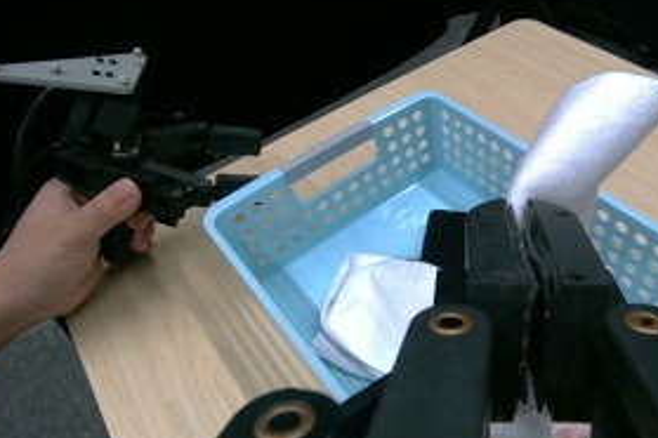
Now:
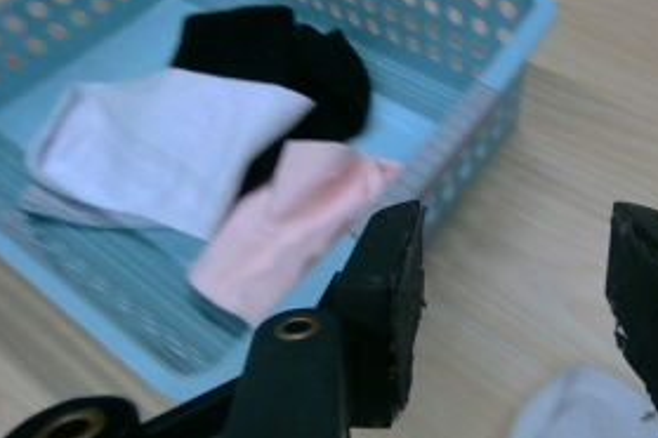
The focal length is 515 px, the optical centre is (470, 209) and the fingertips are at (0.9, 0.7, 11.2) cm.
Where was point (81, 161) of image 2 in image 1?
[356, 322]
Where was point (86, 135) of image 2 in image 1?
[360, 302]
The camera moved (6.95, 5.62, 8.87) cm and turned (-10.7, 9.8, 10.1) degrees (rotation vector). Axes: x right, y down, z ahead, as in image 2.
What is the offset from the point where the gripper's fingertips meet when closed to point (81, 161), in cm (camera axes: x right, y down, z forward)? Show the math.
In image 1: (356, 322)
Lens distortion: small
With the camera's turn undone = (356, 322) rotated by (10.7, -9.8, -10.1) degrees = (278, 254)
Disparity in x = 278 - 81 = 197 px
Pixels from centre = 278 - 470 = -192 px
Depth = (focal length · move right - pixels from centre · move ahead) / disparity = (515 · 6.95 - (-192) · 8.87) / 197 = (3579.25 - (-1703.04)) / 197 = 5282.29 / 197 = 26.8 cm
Right of the camera ≈ -20.5 cm
Down from the camera ≈ -2.5 cm
Offset = (right, down, depth) - fingertips = (-20.5, -2.5, 26.8) - (0.9, 0.7, 11.2) = (-21.4, -3.2, 15.6) cm
If I closed now, would that point be between the fingertips? no
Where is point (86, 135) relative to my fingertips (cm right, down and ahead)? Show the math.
In image 1: (360, 302)
Lens distortion: small
With the camera's turn undone = (360, 302) rotated by (10.7, -9.8, -10.1) degrees = (277, 234)
Disparity in x = 277 - 86 = 191 px
Pixels from centre = 277 - 470 = -193 px
Depth = (focal length · move right - pixels from centre · move ahead) / disparity = (515 · 6.95 - (-193) · 8.87) / 191 = (3579.25 - (-1711.91)) / 191 = 5291.16 / 191 = 27.7 cm
Right of the camera ≈ -21.0 cm
Down from the camera ≈ -4.0 cm
Offset = (right, down, depth) - fingertips = (-21.0, -4.0, 27.7) - (0.9, 0.7, 11.2) = (-21.9, -4.7, 16.5) cm
If I closed now, would that point be between the fingertips? no
